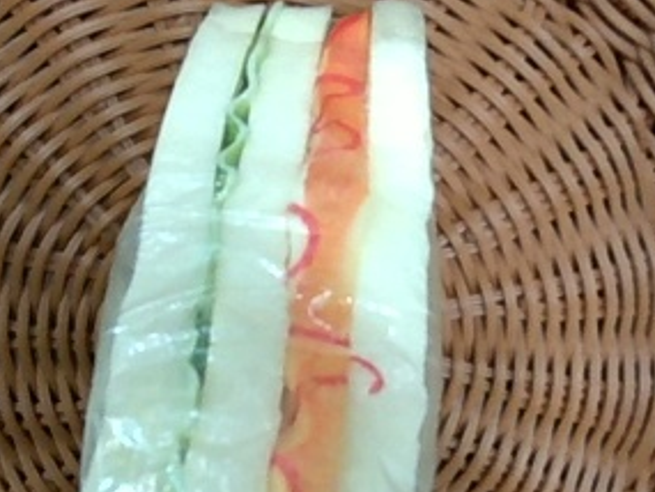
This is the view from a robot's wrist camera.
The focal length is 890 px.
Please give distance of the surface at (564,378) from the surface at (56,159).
136mm
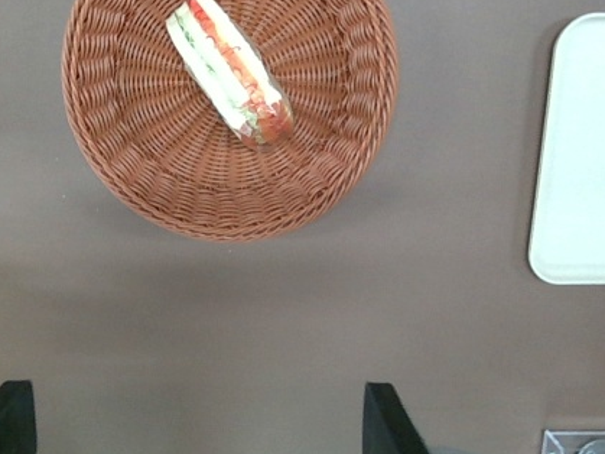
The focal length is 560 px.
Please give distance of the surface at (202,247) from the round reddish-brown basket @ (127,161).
121mm
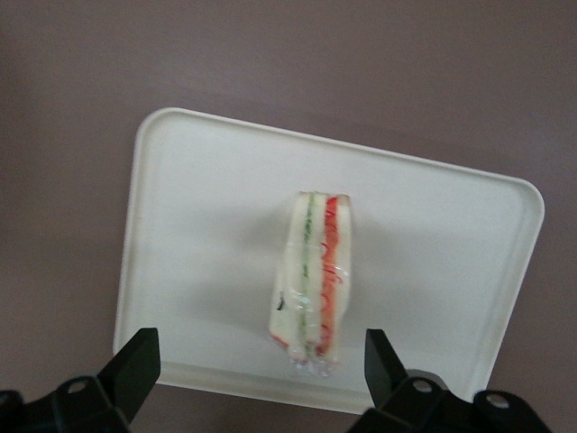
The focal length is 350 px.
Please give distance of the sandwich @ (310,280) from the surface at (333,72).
181mm
